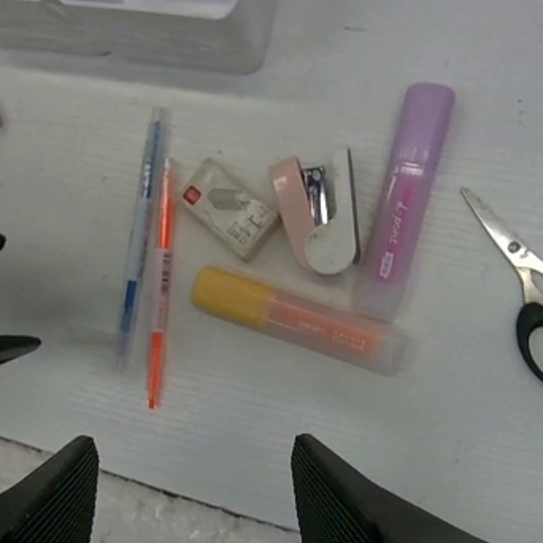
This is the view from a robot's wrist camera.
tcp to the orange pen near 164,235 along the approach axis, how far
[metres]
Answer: It's 0.203 metres.
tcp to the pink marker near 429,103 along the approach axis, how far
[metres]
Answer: It's 0.208 metres.
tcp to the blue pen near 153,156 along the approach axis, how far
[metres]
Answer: It's 0.241 metres.
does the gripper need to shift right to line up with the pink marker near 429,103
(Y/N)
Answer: Y
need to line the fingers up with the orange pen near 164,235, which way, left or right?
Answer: That's left.
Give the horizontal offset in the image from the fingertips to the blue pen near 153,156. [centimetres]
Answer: 2.6 centimetres left, approximately.
